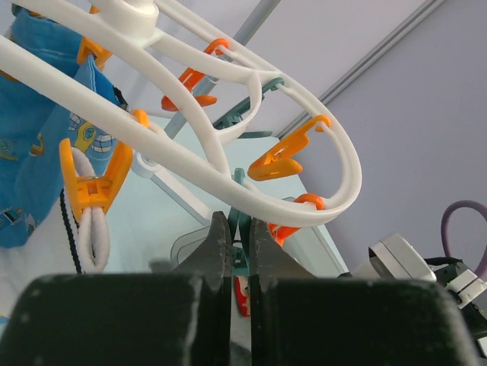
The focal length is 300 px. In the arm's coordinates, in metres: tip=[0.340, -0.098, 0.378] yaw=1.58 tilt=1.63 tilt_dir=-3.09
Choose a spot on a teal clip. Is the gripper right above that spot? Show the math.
Teal clip: pixel (237, 219)
Going straight down, the gripper lands at: (60, 364)
Error right in the image ≈ -0.011 m (as if seen from straight overhead; perspective puts the point's pixel right of the landing spot)
Error up in the image ≈ -0.012 m (as if seen from straight overhead; perspective puts the point's pixel above the landing spot)
Image right, in the arm's axes = (cos(yaw), sin(yaw)) = (cos(1.58), sin(1.58)) = (-0.009, 1.000)
Image up, in the arm's axes = (-sin(yaw), cos(yaw)) = (-1.000, -0.009)
Move = error right · image right + error up · image up = -0.011 · (-0.009, 1.000) + (-0.012) · (-1.000, -0.009) = (0.012, -0.011) m
Target = tip + move = (0.340, -0.098) + (0.012, -0.011) = (0.352, -0.109) m
Length of the move = √(0.012² + (-0.011)²) = 0.016 m
Lined up (within 0.02 m)? 0.016 < 0.02, so yes
